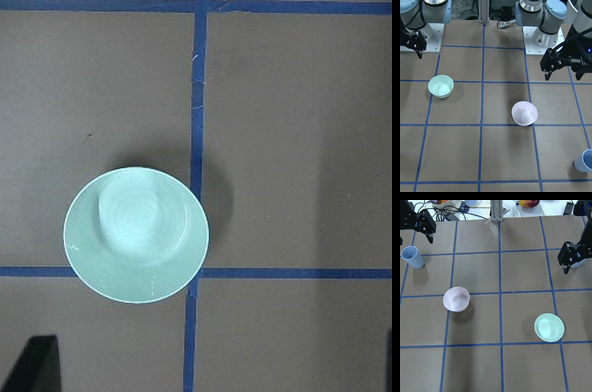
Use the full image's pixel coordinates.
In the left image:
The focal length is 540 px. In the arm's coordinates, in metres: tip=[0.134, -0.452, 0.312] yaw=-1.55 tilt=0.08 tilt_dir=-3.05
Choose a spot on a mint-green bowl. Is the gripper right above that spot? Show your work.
Mint-green bowl: at (134, 233)
Going straight down, the gripper lands at: (192, 153)
Offset right in the picture: about -0.053 m
Offset up in the picture: about -0.073 m
Picture right, in the arm's axes = (cos(yaw), sin(yaw)) = (cos(-1.55), sin(-1.55)) = (0.021, -1.000)
Picture up, in the arm's axes = (-sin(yaw), cos(yaw)) = (1.000, 0.021)
Move = offset right * picture right + offset up * picture up = -0.053 * (0.021, -1.000) + (-0.073) * (1.000, 0.021) = (-0.074, 0.051) m
Target = tip + move = (0.134, -0.452) + (-0.074, 0.051) = (0.060, -0.401) m
Distance to move = sqrt((-0.074)^2 + 0.051^2) = 0.090 m
Lined up (within 0.02 m)? 0.090 >= 0.02, so no
